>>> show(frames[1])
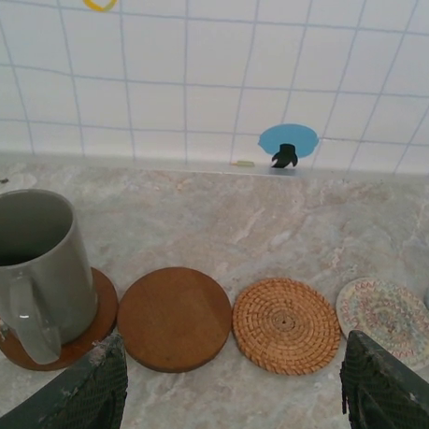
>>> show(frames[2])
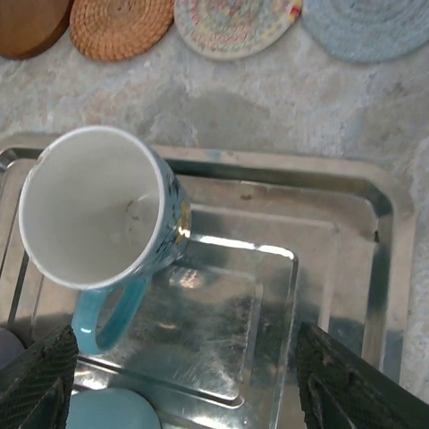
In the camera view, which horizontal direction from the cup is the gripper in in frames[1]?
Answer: Right.
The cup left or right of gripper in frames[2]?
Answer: Left.
